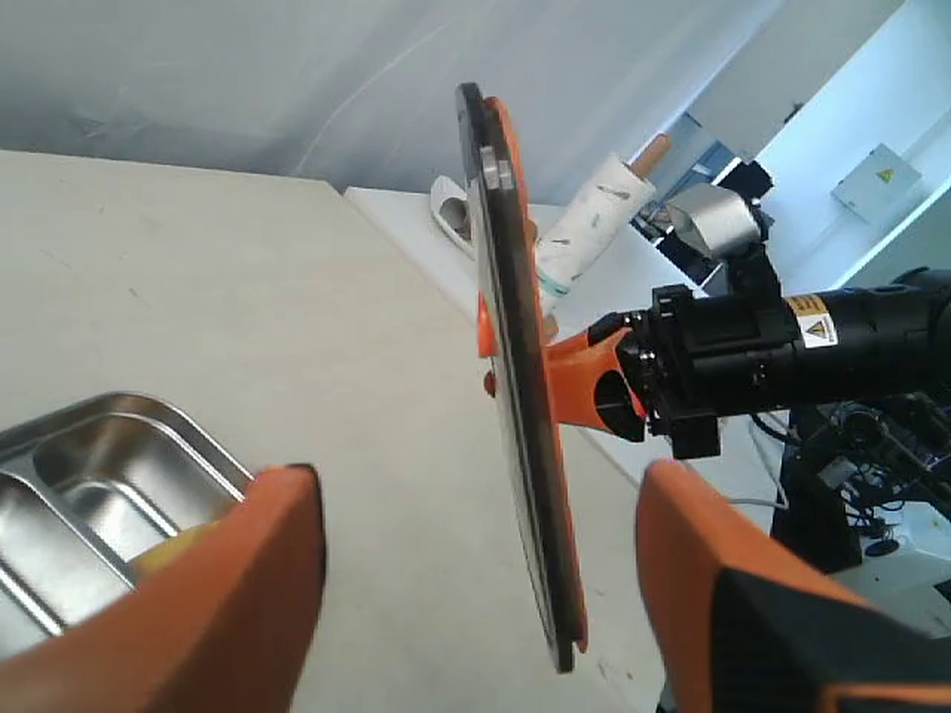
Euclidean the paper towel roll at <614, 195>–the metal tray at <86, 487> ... 80.6cm
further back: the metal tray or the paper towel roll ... the paper towel roll
